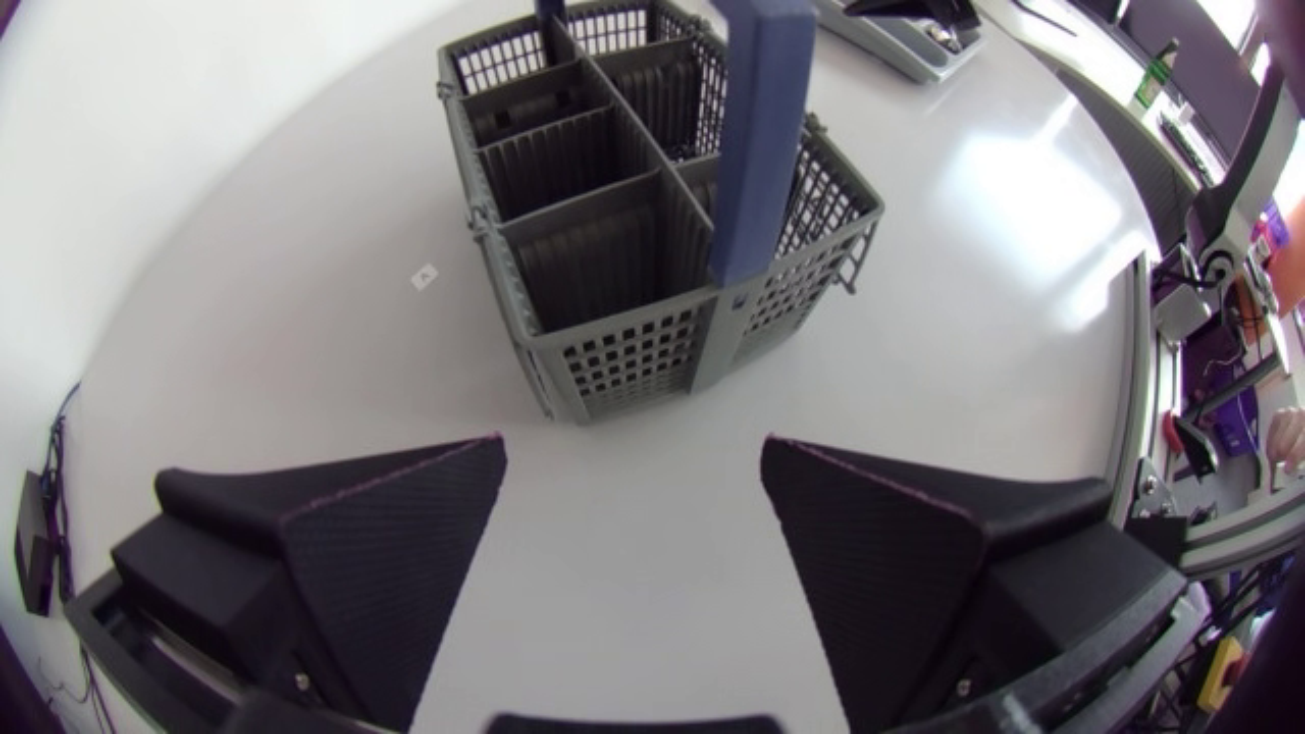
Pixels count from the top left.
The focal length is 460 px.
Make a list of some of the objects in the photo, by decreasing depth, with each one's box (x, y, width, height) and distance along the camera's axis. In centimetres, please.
gray plastic tray: [812, 0, 171, 84], 41.7 cm
gray plastic cutlery basket: [438, 0, 445, 422], 20.9 cm

